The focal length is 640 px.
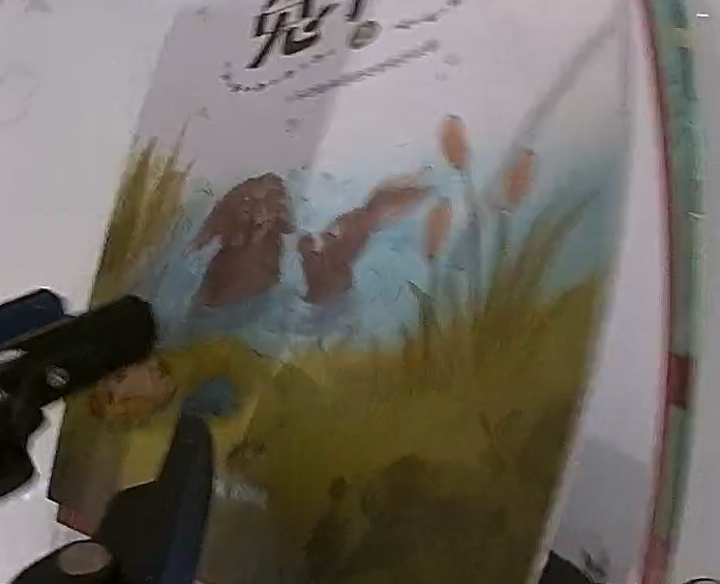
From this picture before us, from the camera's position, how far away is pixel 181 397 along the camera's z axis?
149 millimetres

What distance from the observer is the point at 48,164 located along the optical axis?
0.330 metres

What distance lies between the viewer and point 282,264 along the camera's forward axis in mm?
145

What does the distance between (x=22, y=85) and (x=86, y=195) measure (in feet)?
0.590

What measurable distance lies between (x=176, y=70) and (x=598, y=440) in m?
0.175

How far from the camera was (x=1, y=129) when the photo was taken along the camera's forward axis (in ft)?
1.283

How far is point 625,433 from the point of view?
13.8 centimetres

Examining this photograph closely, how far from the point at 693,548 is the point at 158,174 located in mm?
180

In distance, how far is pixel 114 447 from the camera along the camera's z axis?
0.516 ft

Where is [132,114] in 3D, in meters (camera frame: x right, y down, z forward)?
(-0.113, -0.089, 0.296)

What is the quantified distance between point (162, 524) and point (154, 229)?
109 mm

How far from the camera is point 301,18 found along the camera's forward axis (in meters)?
0.180

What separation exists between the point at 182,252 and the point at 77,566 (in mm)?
104

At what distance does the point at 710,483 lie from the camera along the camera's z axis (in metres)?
0.128

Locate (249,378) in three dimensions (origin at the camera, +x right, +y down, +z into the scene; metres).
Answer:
(-0.024, 0.019, 0.139)

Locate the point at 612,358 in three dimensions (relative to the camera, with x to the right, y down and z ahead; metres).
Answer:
(0.062, 0.016, 0.146)

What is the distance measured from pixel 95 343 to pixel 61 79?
289mm

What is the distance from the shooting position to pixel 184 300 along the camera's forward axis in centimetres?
16.1
